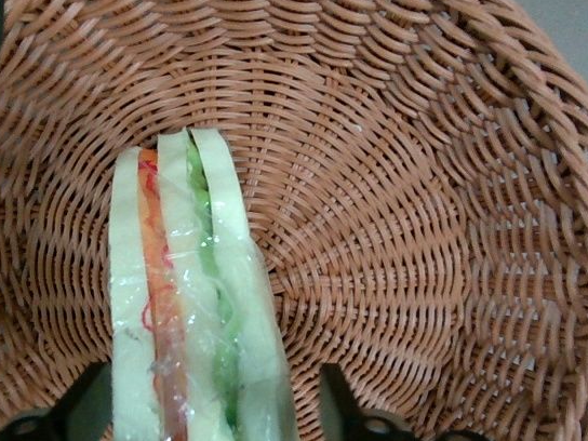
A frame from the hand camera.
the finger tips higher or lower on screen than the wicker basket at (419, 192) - Lower.
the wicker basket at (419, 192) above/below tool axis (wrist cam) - Up by 6.9cm.
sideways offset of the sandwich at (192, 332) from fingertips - Left by 0.5cm.
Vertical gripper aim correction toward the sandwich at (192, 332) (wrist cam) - Up.
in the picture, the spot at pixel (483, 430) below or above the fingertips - Below.
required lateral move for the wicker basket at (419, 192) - Right.
